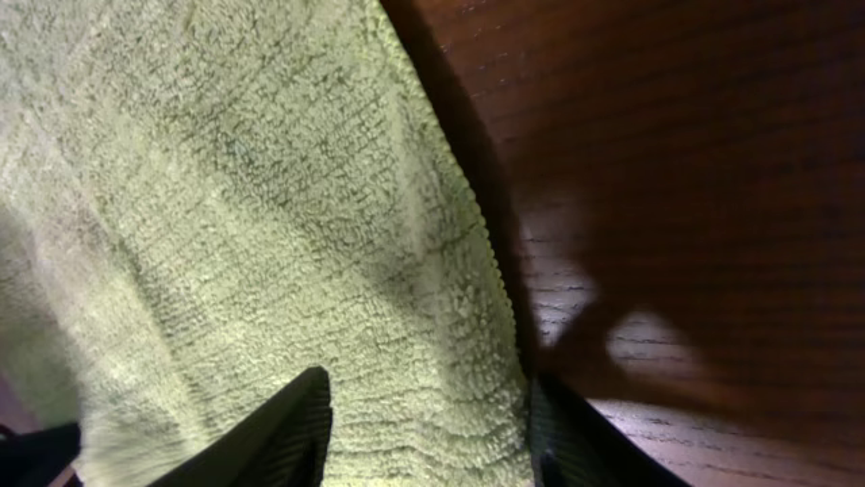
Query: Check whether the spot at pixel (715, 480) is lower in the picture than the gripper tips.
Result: yes
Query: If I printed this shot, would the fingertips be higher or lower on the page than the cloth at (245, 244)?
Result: lower
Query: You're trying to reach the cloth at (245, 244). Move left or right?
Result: left
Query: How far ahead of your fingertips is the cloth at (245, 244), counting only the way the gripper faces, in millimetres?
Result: 45 millimetres
